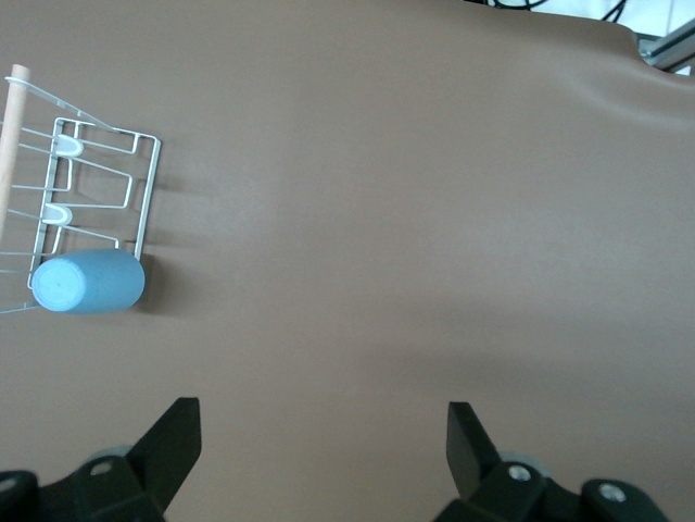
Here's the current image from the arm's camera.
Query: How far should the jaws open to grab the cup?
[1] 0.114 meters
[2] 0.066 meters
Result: 2
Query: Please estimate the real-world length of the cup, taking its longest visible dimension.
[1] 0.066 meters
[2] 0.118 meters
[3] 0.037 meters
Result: 2
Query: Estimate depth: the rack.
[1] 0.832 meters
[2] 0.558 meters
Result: 2
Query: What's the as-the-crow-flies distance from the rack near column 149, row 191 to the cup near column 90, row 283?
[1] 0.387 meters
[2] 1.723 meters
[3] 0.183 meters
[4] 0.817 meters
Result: 3
